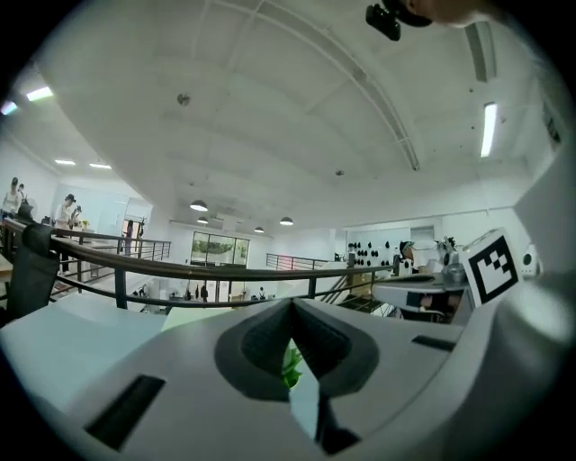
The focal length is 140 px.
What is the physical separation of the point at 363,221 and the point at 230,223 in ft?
18.285

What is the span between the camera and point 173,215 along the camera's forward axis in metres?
5.202

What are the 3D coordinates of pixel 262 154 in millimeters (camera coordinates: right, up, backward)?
(-637, 1977, -3166)

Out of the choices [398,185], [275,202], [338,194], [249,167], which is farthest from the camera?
[275,202]

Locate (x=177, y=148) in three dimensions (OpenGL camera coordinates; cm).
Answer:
(-292.8, 224.0, -269.9)

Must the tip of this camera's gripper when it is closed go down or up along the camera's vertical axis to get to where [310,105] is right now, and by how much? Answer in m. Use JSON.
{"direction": "up", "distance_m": 2.206}

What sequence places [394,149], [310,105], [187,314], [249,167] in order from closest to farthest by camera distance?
[187,314]
[310,105]
[394,149]
[249,167]

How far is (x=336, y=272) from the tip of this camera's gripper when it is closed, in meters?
1.352

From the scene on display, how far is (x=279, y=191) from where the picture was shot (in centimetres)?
489.8

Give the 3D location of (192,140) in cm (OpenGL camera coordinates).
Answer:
(-233.5, 223.3, -255.9)

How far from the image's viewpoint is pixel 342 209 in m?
4.155

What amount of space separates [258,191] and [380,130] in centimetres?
416.3

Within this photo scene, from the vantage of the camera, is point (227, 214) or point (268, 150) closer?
point (268, 150)

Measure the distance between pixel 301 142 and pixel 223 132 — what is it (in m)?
1.773

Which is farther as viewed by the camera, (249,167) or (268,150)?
(249,167)

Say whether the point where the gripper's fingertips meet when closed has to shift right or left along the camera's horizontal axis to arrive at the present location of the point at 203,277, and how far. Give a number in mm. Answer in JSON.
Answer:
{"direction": "left", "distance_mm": 482}

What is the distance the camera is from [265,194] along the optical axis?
5175mm

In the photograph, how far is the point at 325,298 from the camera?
303.5cm

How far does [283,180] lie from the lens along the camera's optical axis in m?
4.229

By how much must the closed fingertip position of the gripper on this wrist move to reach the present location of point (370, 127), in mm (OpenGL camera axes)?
(1566, 2036, -1851)

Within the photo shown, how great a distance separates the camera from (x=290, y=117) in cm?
209.9

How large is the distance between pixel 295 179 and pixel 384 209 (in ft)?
9.029

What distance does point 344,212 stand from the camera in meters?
4.099

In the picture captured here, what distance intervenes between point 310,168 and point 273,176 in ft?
3.908

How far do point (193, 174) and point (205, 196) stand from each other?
128.6 cm

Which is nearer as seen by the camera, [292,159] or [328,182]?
[292,159]

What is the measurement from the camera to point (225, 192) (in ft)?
16.345
